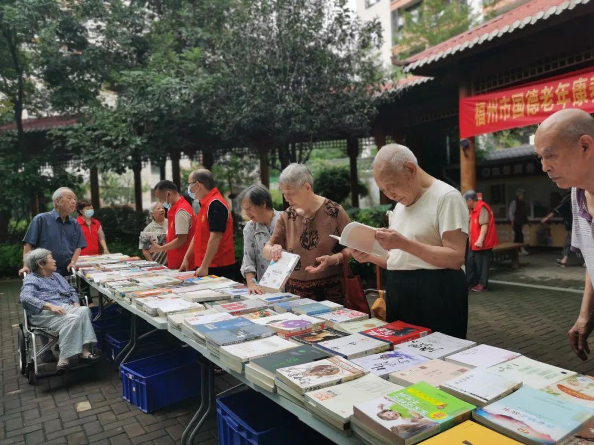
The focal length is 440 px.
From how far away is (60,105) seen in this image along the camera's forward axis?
10.2 metres

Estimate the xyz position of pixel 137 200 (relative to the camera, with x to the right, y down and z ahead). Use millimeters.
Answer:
(-5246, -716, 14617)

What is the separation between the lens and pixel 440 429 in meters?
1.17

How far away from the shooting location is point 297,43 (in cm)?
768

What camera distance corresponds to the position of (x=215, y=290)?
120 inches

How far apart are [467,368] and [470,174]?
262 inches

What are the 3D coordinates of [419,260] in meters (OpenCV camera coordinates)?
(0.58, 0.18, 2.08)

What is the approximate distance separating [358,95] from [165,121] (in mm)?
4041

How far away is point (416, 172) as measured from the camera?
203 cm

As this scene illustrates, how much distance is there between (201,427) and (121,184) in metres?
25.7

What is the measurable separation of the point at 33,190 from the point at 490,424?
11.1 m

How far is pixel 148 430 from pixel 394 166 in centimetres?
240

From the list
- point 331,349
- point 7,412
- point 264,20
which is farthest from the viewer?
point 264,20

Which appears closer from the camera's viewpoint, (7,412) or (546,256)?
(7,412)

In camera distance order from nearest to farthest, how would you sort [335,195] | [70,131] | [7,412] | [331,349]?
[331,349], [7,412], [70,131], [335,195]

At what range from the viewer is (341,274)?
2885mm

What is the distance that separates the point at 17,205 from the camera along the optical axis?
1010 centimetres

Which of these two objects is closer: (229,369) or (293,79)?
(229,369)

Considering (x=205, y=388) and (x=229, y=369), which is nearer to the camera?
(x=229, y=369)

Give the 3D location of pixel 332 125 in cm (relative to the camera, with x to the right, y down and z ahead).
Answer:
(68, -185, 846)

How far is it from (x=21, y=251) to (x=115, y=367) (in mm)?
7581

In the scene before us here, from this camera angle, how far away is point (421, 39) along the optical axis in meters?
18.4

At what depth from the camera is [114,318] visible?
4730mm
